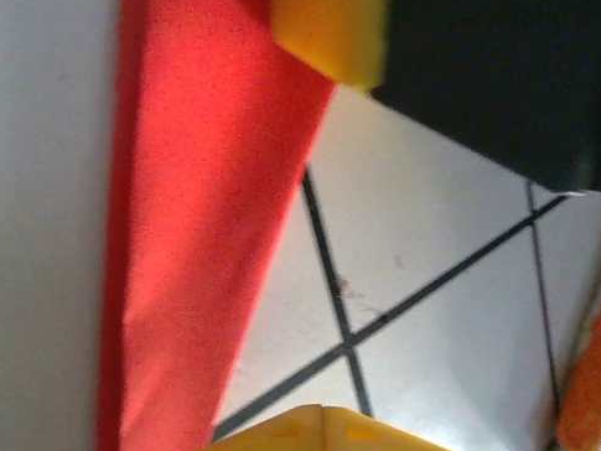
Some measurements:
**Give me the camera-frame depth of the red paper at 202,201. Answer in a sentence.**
I'd say 3.9 in.

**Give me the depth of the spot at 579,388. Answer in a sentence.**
I'd say 7.6 in.

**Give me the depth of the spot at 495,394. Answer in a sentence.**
I'd say 6.8 in.

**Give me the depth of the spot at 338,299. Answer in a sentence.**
I'd say 4.9 in.

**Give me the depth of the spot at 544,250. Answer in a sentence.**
I'd say 7.5 in.

